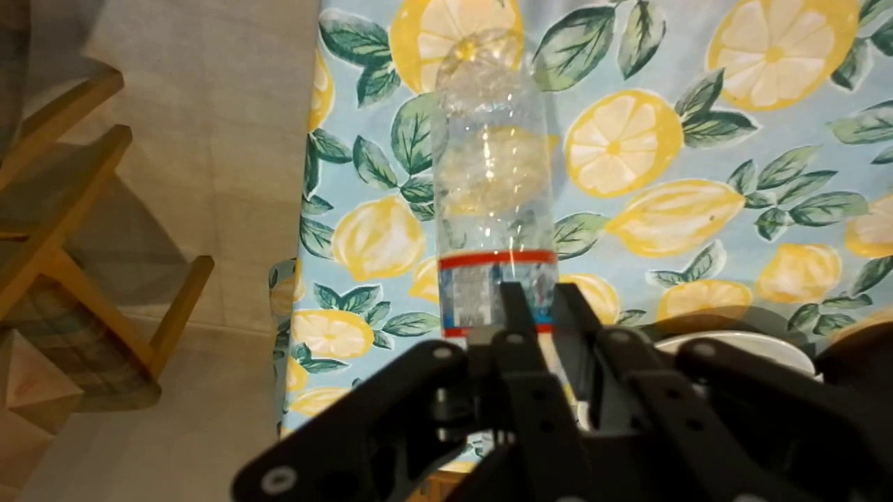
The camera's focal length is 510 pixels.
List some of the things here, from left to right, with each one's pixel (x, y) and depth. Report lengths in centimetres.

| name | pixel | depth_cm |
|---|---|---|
| wooden chair | [45, 295] | 91.8 |
| lemon print tablecloth | [718, 163] | 33.9 |

